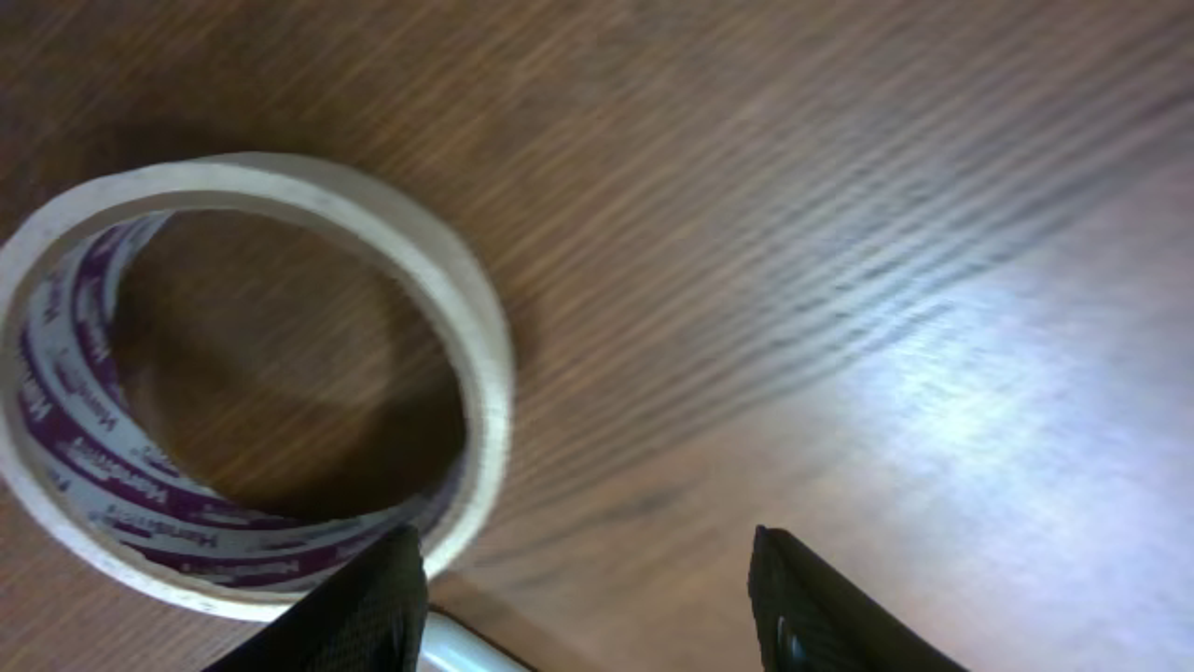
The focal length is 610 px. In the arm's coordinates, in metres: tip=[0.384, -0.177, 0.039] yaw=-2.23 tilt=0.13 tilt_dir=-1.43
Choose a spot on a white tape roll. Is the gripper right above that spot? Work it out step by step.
White tape roll: pixel (230, 560)
Spot straight below the gripper: (573, 421)
Gap right in the picture ≈ -0.073 m
Gap up in the picture ≈ -0.021 m
Picture right, in the arm's axes = (cos(yaw), sin(yaw)) = (cos(-2.23), sin(-2.23)) = (-0.612, -0.790)
Picture up, in the arm's axes = (-sin(yaw), cos(yaw)) = (0.790, -0.612)
Move = gap right · picture right + gap up · picture up = -0.073 · (-0.612, -0.790) + (-0.021) · (0.790, -0.612) = (0.028, 0.071) m
Goal = tip + move = (0.384, -0.177) + (0.028, 0.071) = (0.412, -0.106) m
Distance to move = √(0.028² + 0.071²) = 0.076 m
Lined up (within 0.02 m)? 0.076 ≥ 0.02, so no
